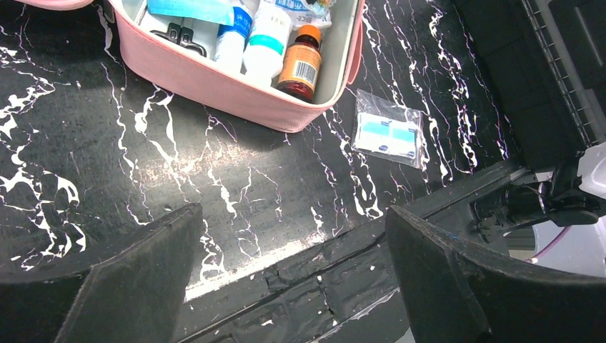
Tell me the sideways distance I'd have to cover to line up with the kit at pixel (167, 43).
106 mm left.

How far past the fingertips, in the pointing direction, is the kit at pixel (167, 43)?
166 mm.

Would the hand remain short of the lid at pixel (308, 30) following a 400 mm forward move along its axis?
No.

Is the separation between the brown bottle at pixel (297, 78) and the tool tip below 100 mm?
No.

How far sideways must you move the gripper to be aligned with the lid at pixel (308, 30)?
15 mm right.

